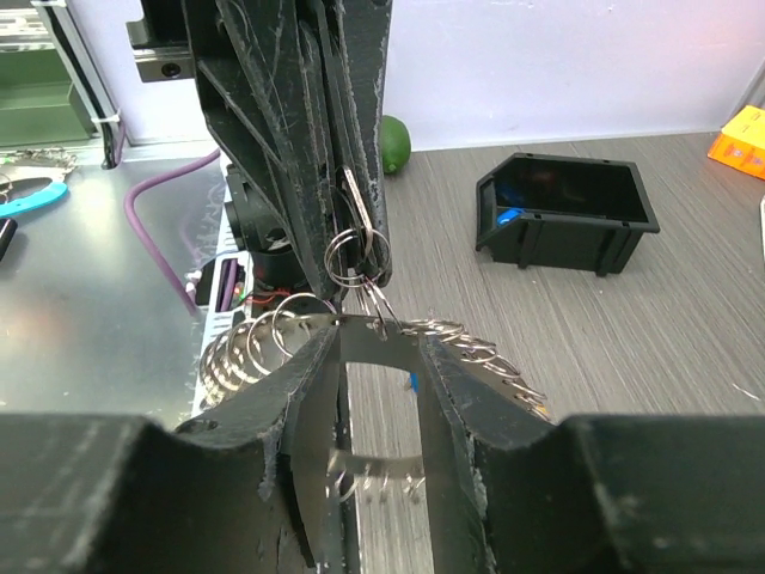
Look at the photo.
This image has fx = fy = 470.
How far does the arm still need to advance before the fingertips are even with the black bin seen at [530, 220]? ~27.7cm
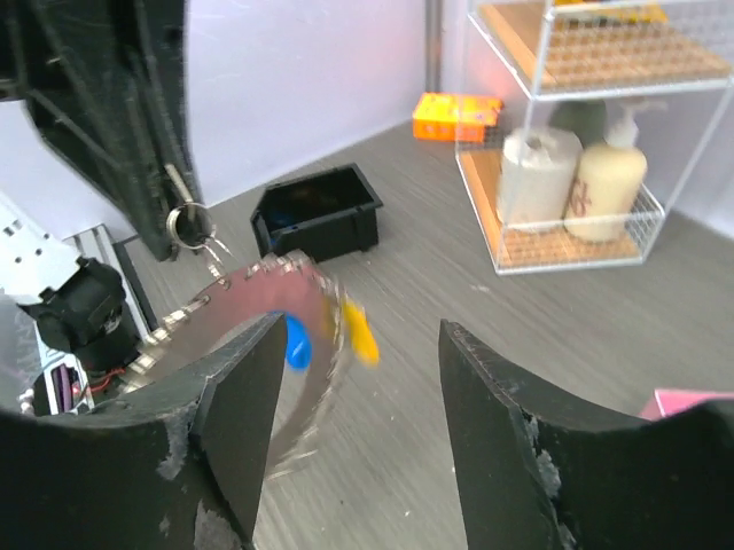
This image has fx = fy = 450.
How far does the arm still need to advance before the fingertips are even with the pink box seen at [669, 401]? ~8.4cm
